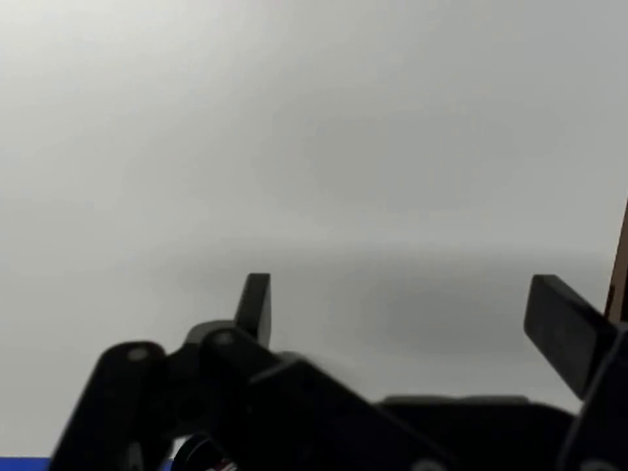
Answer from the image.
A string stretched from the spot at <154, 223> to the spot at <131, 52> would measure 14.0 centimeters.
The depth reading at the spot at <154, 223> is 41.4 centimeters.
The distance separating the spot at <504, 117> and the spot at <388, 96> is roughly 10.0 centimeters.
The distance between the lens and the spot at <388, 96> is 40.0 centimeters.
